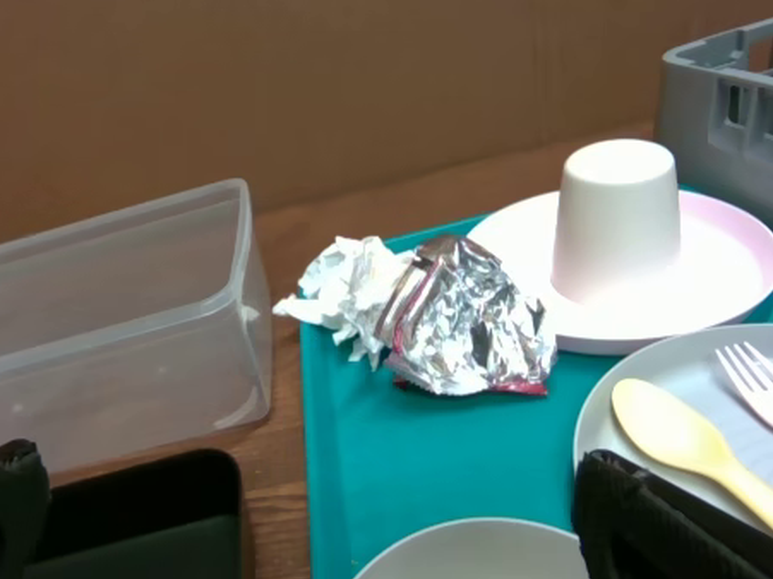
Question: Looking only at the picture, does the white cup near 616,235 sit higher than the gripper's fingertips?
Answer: Yes

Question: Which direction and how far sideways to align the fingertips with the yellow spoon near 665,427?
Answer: Right by 16.1 cm

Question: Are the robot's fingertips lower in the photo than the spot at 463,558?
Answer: No

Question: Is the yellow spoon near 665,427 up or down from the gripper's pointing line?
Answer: Down

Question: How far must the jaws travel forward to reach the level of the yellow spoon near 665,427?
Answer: 12.5 cm

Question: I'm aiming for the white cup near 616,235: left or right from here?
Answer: Right

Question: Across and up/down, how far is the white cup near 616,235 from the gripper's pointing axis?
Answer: Right by 17.3 cm, down by 4.7 cm

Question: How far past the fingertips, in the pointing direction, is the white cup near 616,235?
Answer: 22.3 cm

